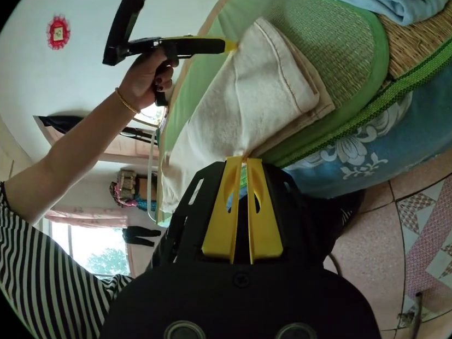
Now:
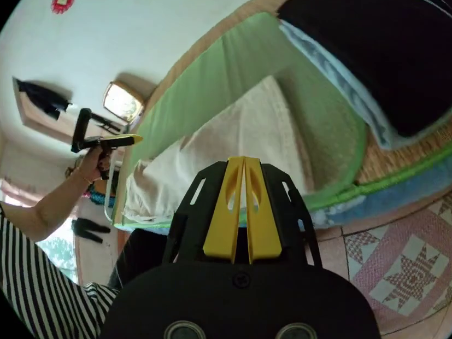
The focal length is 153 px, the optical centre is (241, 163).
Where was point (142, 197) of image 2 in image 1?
[172, 188]
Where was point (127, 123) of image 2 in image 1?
[157, 127]
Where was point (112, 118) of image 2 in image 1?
[142, 127]
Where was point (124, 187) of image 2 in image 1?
[160, 186]
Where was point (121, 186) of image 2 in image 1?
[159, 187]
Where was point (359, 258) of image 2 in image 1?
[415, 226]
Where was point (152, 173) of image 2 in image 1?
[176, 160]
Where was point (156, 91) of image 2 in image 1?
[174, 89]
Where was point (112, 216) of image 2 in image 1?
[155, 217]
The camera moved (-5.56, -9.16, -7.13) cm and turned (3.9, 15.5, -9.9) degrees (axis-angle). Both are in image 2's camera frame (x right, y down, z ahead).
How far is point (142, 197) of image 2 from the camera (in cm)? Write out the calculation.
In image 1: (172, 188)
Lens distortion: too large to triangulate
Depth ≈ 70.9 cm
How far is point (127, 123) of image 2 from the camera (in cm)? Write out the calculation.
In image 1: (157, 127)
Lens distortion: too large to triangulate
Depth ≈ 157.3 cm
